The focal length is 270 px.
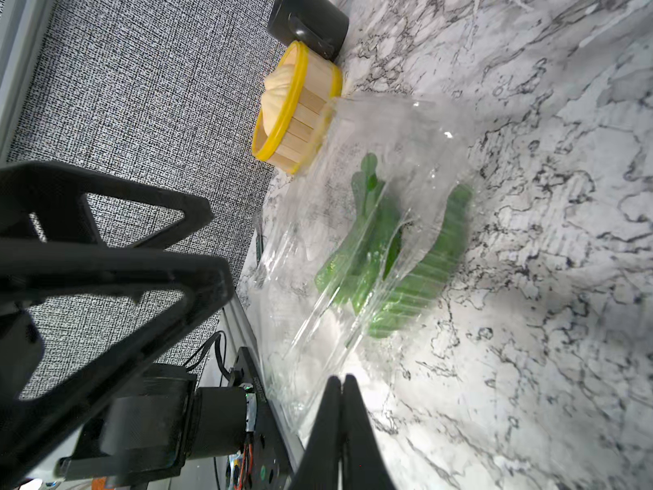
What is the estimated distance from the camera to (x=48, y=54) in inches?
17.02

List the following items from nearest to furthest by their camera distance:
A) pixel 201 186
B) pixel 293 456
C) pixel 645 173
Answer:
1. pixel 293 456
2. pixel 645 173
3. pixel 201 186

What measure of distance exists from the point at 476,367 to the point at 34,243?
0.555 feet

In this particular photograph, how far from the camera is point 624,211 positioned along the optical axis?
0.10 m

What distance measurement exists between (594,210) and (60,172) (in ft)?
0.79

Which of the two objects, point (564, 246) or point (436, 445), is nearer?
point (564, 246)

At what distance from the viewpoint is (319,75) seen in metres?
0.35

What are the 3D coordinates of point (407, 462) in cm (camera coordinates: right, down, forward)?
(1.9, 4.7, 6.5)

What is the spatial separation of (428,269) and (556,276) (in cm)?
5.7

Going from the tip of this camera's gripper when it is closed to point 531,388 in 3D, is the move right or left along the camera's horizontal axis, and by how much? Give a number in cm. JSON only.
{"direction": "right", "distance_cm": 8.3}

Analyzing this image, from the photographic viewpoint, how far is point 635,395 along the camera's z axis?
0.09 metres

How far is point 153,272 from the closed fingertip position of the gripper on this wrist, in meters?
0.07

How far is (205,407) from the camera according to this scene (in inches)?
11.99

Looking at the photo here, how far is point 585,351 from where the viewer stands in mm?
103

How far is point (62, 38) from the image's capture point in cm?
43.5

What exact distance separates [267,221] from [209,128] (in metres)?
0.21

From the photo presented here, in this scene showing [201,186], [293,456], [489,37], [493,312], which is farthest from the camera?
[201,186]

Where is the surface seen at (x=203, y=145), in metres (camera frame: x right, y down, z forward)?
(-0.239, -0.182, 0.546)

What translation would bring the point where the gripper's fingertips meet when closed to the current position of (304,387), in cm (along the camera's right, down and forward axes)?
(-2.5, 6.8, 15.0)

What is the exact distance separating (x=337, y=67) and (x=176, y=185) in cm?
36.1

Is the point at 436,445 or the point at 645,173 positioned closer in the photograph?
the point at 645,173

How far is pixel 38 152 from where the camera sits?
0.45m

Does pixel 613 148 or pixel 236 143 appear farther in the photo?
pixel 236 143

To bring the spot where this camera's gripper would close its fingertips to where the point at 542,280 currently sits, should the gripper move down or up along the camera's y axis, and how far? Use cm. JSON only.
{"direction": "up", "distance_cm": 3.3}

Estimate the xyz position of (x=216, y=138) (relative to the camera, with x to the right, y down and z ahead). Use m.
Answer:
(-0.218, -0.199, 0.555)

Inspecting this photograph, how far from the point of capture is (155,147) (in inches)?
20.19
